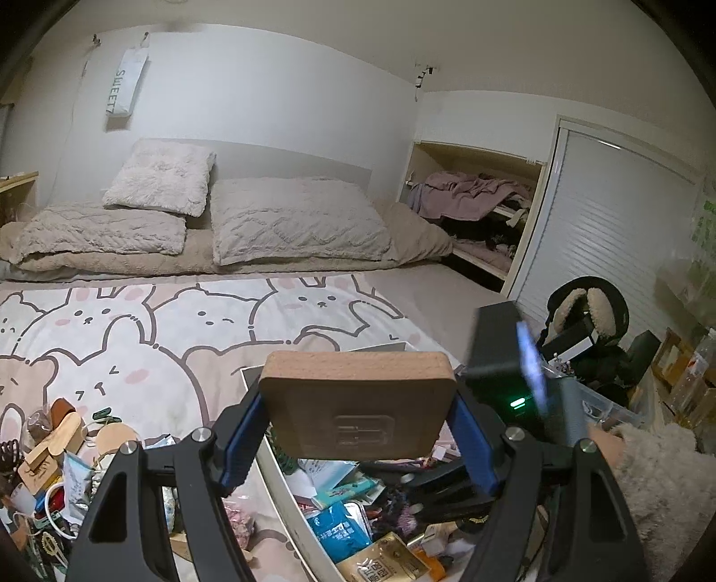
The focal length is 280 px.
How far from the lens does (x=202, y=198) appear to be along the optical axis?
0.81m

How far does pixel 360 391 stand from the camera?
0.10 m

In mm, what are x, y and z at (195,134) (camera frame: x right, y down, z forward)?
(-667, -722, 836)

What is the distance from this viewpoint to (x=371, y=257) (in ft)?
3.42

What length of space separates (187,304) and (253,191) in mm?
541

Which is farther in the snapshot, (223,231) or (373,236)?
(373,236)

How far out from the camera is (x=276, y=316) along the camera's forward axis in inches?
24.82

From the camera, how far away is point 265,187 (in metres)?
0.94

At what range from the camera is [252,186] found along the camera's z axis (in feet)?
3.07

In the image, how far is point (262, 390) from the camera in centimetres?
9.8

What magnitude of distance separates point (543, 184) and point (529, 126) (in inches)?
11.04

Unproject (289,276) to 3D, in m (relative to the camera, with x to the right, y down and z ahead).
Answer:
(-0.205, -0.094, 0.840)

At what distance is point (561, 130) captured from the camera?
0.69 meters

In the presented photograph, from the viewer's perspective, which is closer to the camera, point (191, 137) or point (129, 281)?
point (129, 281)

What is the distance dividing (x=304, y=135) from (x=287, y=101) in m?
0.20

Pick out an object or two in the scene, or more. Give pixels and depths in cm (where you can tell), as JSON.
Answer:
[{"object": "white box", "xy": [291, 506], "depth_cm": 18.0}, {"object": "cartoon-animal rug", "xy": [157, 323], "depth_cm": 48.0}, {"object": "square wooden board", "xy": [358, 403], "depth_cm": 10.0}, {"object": "fuzzy sleeve", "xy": [654, 475]}]

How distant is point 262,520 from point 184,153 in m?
1.10

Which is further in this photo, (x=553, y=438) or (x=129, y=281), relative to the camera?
(x=129, y=281)
